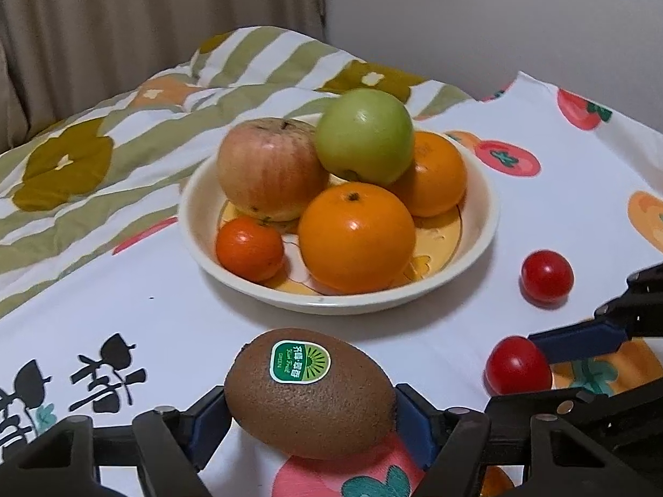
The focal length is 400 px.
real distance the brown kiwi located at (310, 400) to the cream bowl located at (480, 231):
14.8 cm.
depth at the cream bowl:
21.4 cm.
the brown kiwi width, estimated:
6.3 cm.
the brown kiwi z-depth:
13.1 cm.
